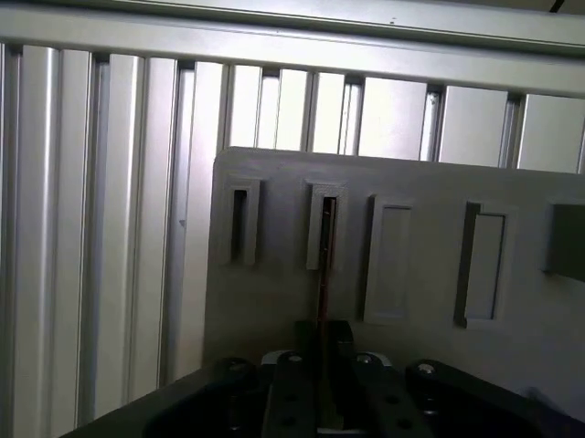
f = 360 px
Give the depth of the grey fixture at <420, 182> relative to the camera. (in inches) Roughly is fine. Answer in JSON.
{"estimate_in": 6}
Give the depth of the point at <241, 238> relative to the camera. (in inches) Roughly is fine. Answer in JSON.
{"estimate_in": 6}
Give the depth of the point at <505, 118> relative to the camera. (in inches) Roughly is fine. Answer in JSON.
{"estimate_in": 7}
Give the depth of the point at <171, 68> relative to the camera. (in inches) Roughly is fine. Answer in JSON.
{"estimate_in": 7}
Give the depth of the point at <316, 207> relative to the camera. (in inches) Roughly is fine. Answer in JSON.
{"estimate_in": 6}
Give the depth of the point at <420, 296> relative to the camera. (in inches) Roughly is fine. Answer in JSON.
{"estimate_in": 7}
